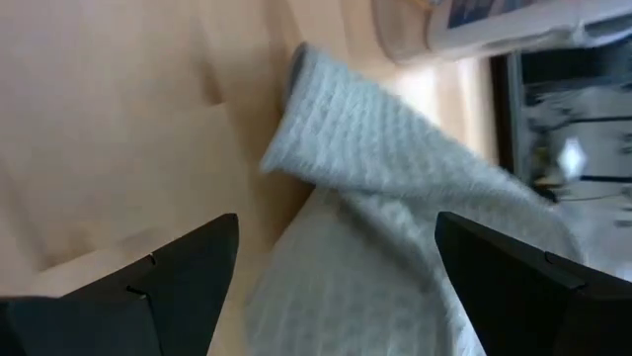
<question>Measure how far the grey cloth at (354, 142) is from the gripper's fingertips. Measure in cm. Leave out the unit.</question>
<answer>4.6</answer>
